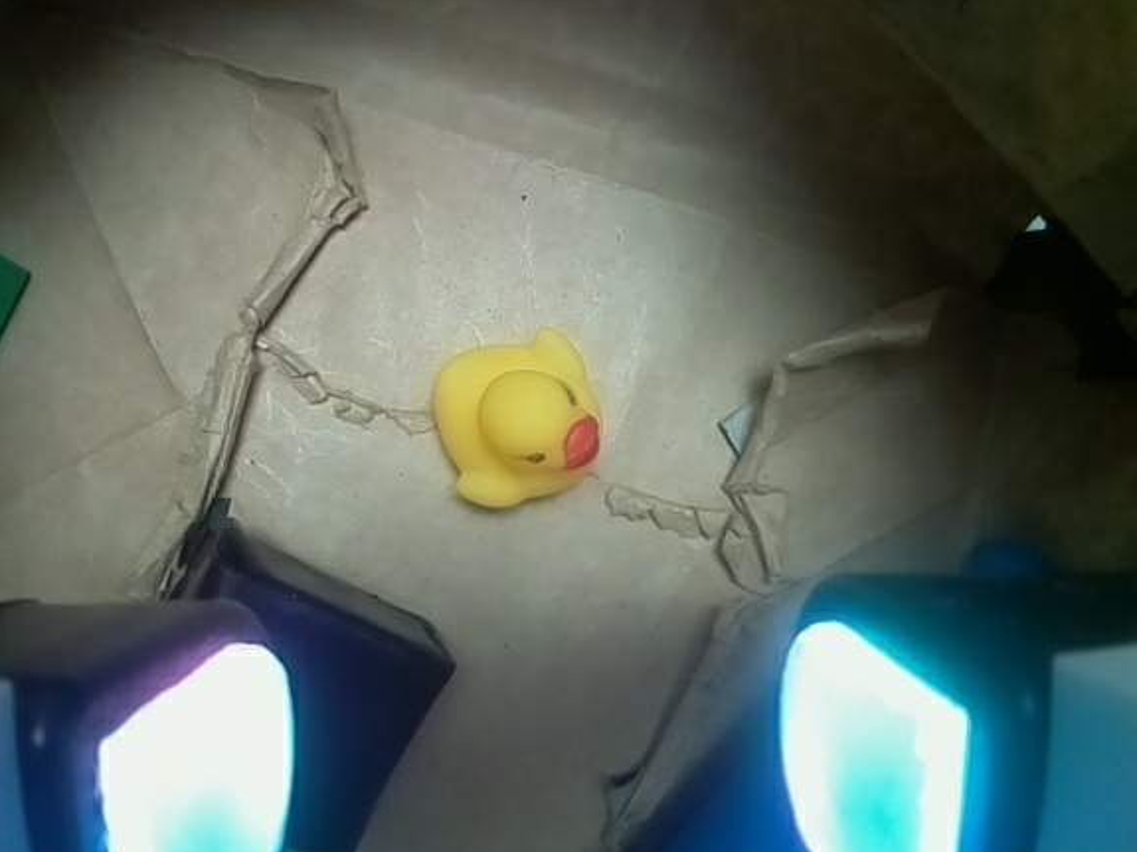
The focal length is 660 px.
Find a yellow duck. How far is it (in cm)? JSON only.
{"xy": [517, 408], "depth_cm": 11.1}
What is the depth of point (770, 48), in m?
0.127
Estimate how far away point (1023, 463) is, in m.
0.130
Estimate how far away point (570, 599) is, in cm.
13.2
